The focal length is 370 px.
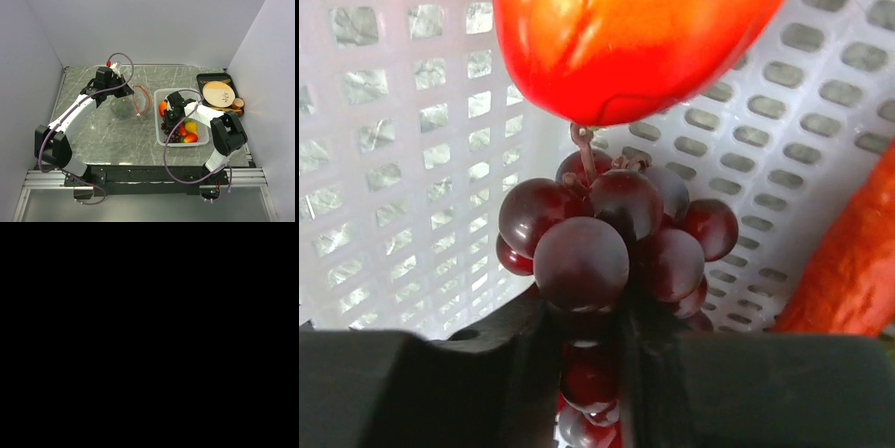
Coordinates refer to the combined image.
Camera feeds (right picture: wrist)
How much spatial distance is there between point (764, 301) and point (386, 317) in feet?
0.442

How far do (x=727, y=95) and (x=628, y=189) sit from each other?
43mm

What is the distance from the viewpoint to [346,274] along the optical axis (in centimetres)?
8.6

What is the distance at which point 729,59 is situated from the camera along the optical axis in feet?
0.219

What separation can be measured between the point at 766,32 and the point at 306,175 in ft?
0.359

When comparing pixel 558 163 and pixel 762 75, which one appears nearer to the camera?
pixel 762 75

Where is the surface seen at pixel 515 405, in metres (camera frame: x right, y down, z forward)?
(-0.015, 0.032, 0.063)

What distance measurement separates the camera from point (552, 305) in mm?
90

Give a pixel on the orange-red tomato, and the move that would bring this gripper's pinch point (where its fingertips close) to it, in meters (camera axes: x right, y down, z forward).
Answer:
(624, 48), offset (0.009, -0.047, -0.088)

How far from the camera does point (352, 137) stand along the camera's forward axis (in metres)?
0.070

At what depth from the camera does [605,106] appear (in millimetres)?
70

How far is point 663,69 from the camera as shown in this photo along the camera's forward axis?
0.065 m

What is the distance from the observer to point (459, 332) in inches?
2.96

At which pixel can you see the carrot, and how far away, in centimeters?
(848, 271), 9.9 centimeters

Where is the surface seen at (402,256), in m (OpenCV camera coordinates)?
(-0.055, 0.009, 0.099)

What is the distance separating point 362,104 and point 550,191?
1.84 inches

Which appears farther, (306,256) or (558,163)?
(558,163)

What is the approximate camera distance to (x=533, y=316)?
3.44 inches

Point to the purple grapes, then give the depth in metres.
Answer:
[606, 234], 0.088 metres

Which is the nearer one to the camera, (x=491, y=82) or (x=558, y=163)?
(x=491, y=82)
